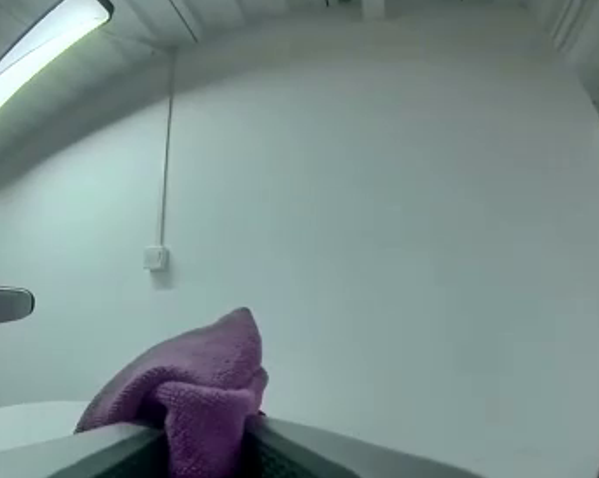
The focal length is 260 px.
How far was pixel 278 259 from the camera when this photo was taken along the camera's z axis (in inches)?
32.62

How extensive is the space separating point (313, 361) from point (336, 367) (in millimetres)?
66

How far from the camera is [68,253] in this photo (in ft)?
3.109

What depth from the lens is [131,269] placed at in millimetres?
884

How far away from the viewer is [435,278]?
764 millimetres

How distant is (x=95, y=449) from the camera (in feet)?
0.146

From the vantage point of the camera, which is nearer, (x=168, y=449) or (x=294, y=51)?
(x=168, y=449)

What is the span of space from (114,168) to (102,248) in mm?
409

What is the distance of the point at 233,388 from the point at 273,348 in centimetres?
71.1

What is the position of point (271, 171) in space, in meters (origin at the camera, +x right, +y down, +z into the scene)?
(-0.089, -0.233, 0.923)

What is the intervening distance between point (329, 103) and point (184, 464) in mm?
1088

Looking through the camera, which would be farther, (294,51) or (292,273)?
(294,51)

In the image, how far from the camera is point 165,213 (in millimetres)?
936

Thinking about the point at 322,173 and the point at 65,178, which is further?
the point at 65,178

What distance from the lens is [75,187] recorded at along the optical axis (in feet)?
3.472

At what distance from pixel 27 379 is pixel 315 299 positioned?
156.9 centimetres

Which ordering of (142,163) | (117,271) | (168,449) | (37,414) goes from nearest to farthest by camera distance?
1. (168,449)
2. (37,414)
3. (117,271)
4. (142,163)

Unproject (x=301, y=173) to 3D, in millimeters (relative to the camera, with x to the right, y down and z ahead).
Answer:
(10, -217, 905)

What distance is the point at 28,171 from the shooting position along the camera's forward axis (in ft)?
3.881

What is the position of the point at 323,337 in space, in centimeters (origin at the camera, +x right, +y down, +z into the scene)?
(7.9, 27.7, 74.5)

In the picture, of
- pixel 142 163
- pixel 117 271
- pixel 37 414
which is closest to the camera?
pixel 37 414

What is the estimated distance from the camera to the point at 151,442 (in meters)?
0.061

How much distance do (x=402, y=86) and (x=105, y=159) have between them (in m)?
1.332
